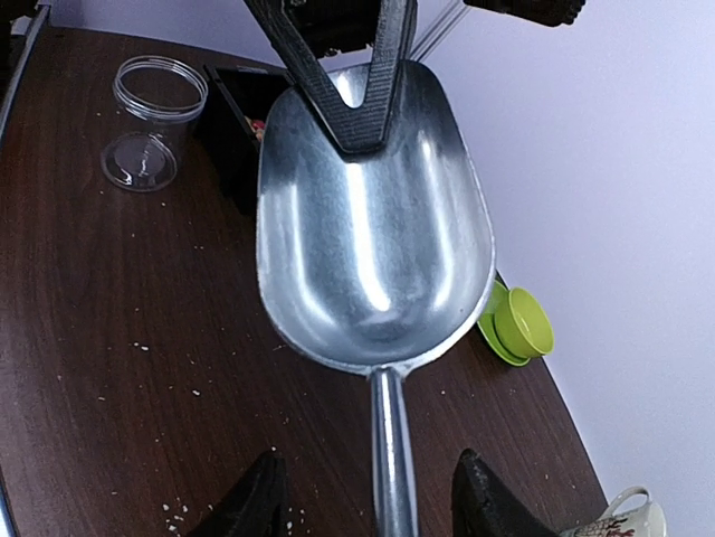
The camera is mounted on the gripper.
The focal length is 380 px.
Which way should the mug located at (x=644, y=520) slide to get farther from the centre of the photo, left or right?
Right
To look directly at the mug, should a person facing the camera head-on turn left or right?
Left
